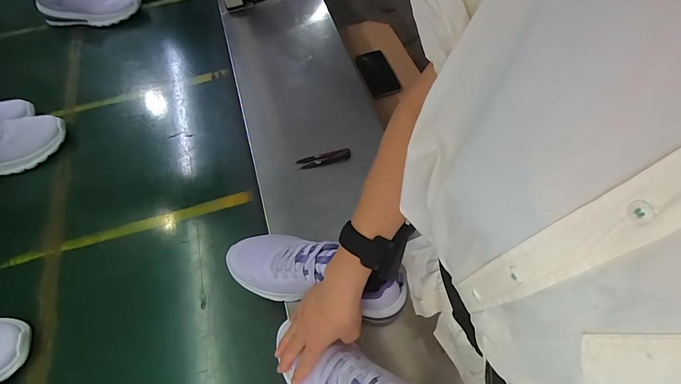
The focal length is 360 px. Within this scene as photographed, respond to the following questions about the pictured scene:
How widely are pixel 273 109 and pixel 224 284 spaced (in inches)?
14.89

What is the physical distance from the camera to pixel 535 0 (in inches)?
6.97

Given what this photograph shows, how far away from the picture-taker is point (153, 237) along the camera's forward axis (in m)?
0.633

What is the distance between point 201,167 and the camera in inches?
29.12

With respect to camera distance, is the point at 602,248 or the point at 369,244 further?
the point at 369,244

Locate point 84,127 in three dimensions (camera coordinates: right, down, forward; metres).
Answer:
(-0.541, -0.135, 0.756)

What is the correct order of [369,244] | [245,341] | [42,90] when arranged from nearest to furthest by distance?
[369,244] → [245,341] → [42,90]

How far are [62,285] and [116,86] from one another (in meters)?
0.474

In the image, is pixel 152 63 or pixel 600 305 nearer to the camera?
pixel 600 305

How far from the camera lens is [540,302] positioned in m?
0.214

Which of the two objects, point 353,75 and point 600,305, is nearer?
point 600,305

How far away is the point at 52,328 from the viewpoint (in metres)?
0.558

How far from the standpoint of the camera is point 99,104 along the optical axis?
767 millimetres

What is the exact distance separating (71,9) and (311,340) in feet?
3.105

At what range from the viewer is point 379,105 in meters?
0.914

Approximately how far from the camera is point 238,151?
0.760 metres

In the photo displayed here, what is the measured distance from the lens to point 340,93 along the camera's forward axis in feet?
2.648

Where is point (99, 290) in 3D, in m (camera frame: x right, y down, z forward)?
(-0.395, 0.161, 0.588)

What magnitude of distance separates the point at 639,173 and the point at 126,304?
2.173 feet

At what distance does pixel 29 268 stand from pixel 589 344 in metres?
0.777

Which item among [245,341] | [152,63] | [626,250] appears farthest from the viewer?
[152,63]

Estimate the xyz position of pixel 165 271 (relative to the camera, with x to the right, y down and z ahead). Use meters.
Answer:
(-0.298, 0.135, 0.609)

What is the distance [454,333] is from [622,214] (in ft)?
0.966
